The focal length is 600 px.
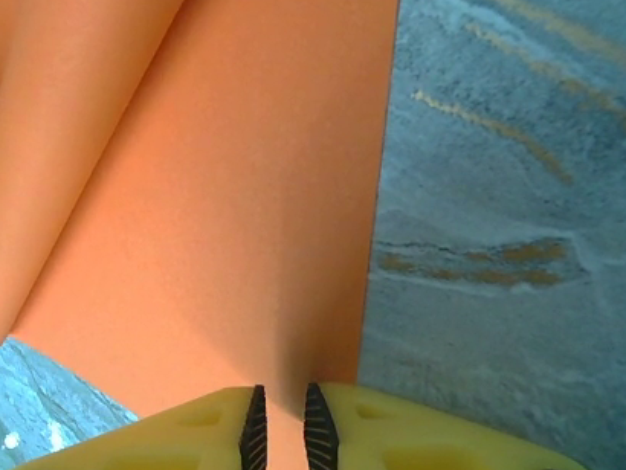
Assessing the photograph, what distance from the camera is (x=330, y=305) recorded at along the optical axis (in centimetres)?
8.5

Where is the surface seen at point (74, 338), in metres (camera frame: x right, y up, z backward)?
(-0.053, -0.023, -0.131)

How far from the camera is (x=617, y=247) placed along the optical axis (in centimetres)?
6.1

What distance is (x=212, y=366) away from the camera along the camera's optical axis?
106 millimetres

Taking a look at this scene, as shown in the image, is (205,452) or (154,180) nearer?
(205,452)

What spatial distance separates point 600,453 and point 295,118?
5.3 cm

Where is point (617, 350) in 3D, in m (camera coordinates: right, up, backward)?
(0.032, -0.012, -0.066)

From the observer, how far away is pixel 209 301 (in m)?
0.099

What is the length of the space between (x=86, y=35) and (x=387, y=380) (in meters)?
0.061

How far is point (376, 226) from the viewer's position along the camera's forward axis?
0.076m

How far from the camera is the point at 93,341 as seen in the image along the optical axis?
0.127 m

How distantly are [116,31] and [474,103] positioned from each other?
44 mm

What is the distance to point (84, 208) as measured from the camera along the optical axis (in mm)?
107

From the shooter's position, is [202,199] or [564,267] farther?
[202,199]

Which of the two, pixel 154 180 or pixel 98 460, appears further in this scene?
pixel 154 180

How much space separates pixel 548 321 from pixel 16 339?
0.434ft

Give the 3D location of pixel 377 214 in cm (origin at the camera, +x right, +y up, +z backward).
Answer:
(0.8, 0.3, -7.5)

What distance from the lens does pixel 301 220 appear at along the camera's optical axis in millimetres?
81

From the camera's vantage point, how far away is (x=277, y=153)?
0.258ft
